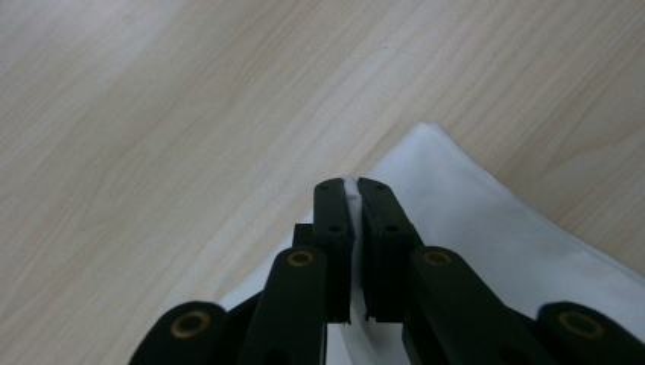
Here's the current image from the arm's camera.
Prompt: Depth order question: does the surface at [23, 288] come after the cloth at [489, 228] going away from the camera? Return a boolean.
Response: True

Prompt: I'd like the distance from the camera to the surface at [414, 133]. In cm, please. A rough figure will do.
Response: ~18 cm

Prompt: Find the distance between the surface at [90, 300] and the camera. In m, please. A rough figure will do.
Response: ~0.19 m

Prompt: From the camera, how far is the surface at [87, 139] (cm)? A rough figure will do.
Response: ~20 cm

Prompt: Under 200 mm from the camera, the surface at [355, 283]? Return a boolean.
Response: True

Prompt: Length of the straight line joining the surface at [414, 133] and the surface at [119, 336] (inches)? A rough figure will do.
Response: ~8 in

